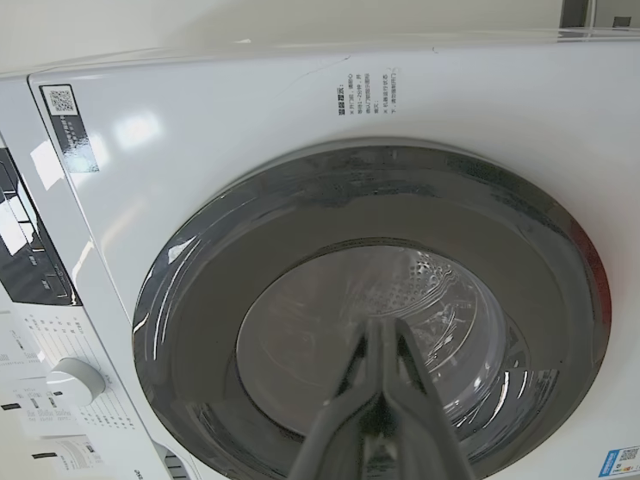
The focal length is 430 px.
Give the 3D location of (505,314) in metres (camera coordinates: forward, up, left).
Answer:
(0.440, -0.081, -0.204)

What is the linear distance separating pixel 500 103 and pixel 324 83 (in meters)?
0.152

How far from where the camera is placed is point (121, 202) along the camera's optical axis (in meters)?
0.419

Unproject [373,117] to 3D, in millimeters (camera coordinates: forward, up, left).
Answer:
(375, 104, -47)

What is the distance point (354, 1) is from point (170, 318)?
71.2 cm

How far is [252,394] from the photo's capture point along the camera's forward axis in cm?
51.4

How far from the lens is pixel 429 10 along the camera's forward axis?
0.848 meters

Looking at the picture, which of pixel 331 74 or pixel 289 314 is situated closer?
pixel 331 74

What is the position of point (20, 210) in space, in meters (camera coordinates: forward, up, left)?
(0.430, 0.025, 0.276)

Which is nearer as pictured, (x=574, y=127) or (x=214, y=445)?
(x=574, y=127)

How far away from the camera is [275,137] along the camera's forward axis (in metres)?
0.386

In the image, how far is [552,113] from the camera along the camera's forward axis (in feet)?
1.196

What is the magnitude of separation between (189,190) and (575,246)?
36.7 cm

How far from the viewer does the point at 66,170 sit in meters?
0.409

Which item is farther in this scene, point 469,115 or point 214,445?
point 214,445

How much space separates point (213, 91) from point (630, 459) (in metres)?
0.784

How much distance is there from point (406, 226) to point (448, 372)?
254 mm

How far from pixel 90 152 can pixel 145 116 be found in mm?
61

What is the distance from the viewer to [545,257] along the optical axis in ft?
1.265

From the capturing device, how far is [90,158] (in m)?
0.404

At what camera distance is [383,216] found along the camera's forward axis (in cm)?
38.5
